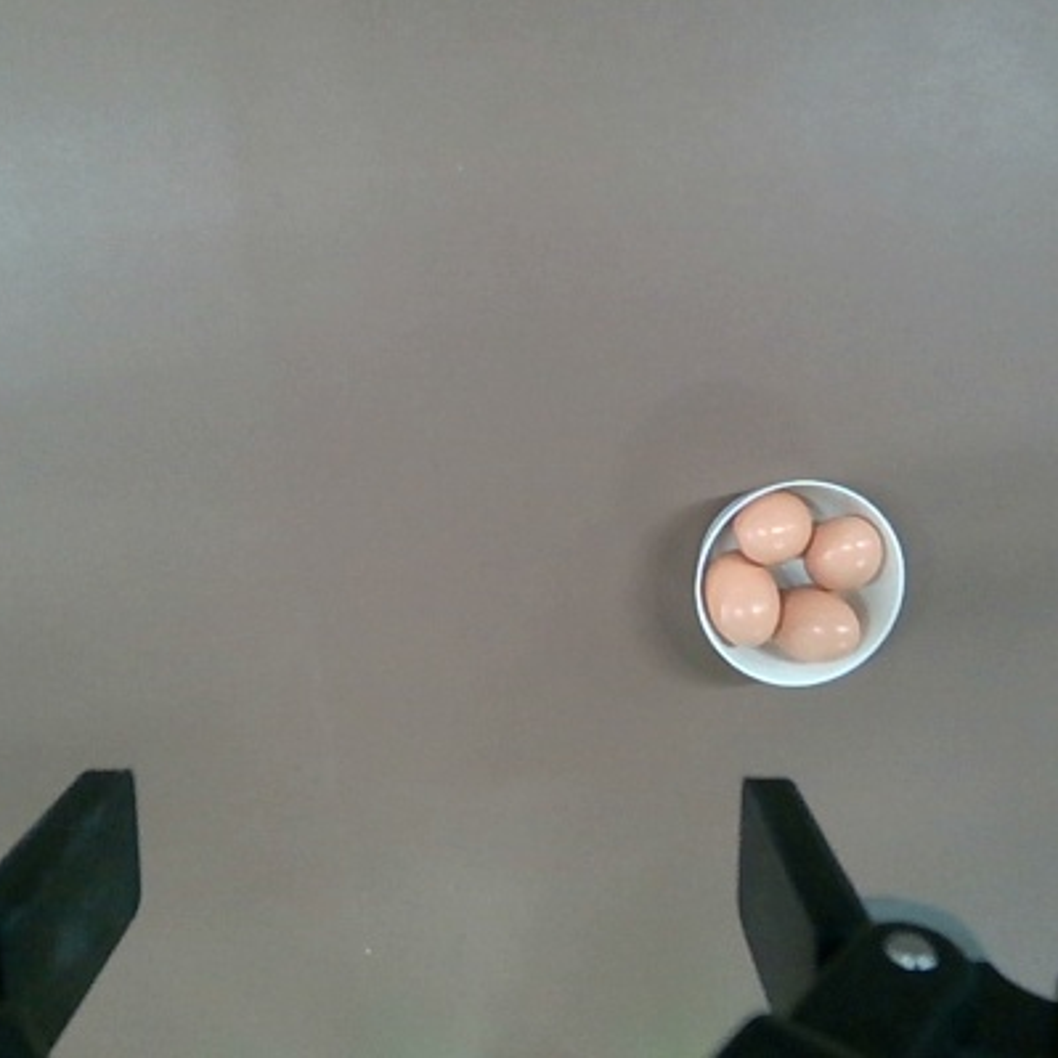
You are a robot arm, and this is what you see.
The distance from the camera to the bowl @ (876, 605) is 23.2 inches.
The real width of the tan egg @ (770, 529) is roughly 1.8 inches.
